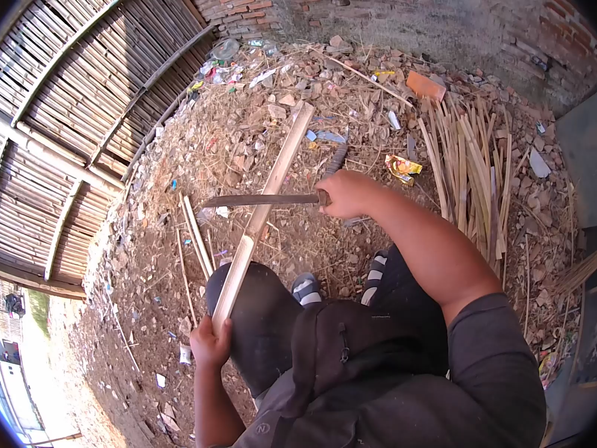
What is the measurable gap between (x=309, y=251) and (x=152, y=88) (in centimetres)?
156.0

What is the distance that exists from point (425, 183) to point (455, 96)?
0.47 metres

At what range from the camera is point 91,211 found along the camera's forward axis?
1178 millimetres

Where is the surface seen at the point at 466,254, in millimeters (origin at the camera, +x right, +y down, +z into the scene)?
(232, 42, 252)

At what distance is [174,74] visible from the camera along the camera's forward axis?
1.27 meters

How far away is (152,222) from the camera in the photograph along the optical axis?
3.697 feet

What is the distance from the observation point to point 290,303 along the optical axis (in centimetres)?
47.7

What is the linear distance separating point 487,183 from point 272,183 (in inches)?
29.88

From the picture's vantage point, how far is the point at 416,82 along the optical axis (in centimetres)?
80.4

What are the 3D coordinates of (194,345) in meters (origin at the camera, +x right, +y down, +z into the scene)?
(-0.214, 0.250, 0.389)

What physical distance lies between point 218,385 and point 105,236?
151.0cm

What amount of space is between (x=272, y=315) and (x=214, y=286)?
0.445 feet

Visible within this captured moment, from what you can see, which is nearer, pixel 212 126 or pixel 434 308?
pixel 434 308

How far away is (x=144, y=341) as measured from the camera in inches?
36.87

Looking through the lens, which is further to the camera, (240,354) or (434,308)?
(240,354)

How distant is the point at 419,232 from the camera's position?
0.30 meters

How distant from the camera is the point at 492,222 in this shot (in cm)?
57.6

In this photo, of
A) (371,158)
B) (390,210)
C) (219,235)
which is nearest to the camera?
(390,210)

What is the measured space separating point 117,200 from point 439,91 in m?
2.03

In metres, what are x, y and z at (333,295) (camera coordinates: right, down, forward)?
(0.123, 0.249, 0.770)

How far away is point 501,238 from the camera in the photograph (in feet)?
1.85

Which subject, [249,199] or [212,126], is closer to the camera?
[249,199]

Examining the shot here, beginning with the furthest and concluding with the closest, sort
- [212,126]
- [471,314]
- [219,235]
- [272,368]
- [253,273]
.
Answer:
[212,126]
[219,235]
[253,273]
[272,368]
[471,314]
